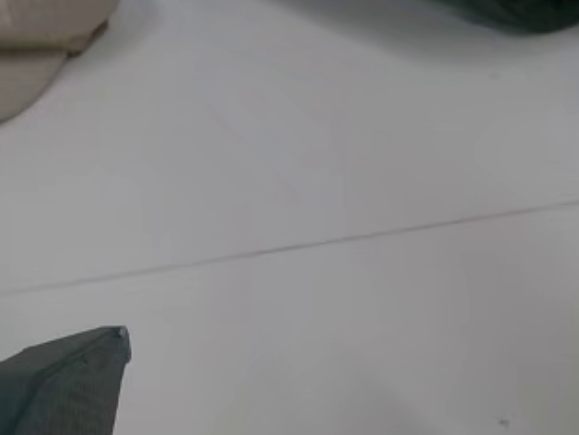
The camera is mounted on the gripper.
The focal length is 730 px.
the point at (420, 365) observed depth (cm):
19
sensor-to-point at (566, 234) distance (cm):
25
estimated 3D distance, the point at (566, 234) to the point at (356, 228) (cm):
7
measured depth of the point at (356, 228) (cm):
26
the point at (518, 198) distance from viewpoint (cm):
27
